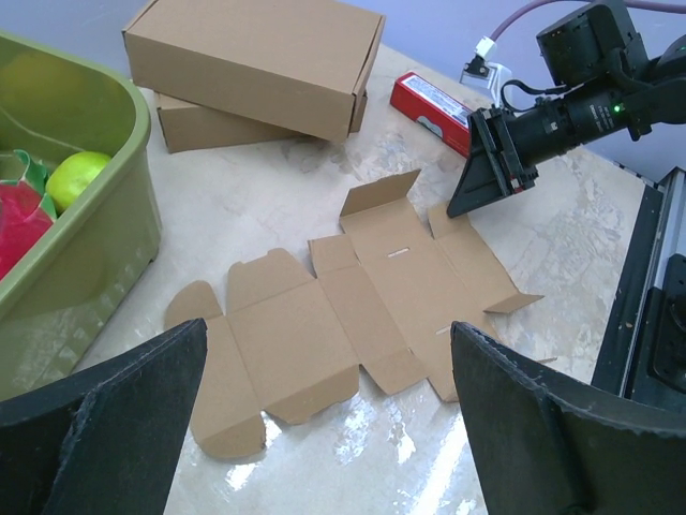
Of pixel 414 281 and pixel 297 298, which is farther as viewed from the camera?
pixel 414 281

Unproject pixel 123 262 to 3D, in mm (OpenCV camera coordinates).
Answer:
(-195, 1, 358)

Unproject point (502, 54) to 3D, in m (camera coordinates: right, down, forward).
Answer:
(0.254, -0.344, 0.690)

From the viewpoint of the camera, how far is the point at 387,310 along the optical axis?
1.478 feet

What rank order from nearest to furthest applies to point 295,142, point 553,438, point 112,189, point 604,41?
1. point 553,438
2. point 112,189
3. point 604,41
4. point 295,142

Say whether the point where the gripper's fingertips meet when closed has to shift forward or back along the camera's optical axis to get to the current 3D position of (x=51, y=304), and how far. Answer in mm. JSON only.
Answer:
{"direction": "forward", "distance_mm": 132}

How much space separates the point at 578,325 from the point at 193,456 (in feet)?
1.403

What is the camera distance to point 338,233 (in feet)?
1.623

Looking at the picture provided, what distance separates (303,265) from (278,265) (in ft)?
0.092

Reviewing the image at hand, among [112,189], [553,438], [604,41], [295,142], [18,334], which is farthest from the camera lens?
[295,142]

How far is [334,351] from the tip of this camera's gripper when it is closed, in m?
0.277

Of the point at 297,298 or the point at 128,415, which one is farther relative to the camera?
the point at 297,298

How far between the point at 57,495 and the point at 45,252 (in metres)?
0.223

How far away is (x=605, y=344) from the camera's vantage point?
0.473m

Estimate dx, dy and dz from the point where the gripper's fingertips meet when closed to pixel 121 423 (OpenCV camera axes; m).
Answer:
(-0.043, 0.012, -0.056)

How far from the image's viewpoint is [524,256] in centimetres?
52.3

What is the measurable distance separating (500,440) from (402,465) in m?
0.303

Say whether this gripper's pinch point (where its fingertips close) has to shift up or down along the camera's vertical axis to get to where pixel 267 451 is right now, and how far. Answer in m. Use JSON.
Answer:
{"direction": "down", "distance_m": 0.140}

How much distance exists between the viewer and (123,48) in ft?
1.828

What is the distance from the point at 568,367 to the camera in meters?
0.450

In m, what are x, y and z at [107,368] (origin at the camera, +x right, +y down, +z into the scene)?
(-0.057, 0.025, 0.098)

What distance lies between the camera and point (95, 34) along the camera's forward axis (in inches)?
20.27

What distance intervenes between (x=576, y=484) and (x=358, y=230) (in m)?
0.441

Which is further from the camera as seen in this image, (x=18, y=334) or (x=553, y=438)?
(x=18, y=334)

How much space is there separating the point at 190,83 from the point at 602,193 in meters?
0.582

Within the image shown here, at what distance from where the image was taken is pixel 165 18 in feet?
1.508

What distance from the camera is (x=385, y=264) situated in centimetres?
48.2
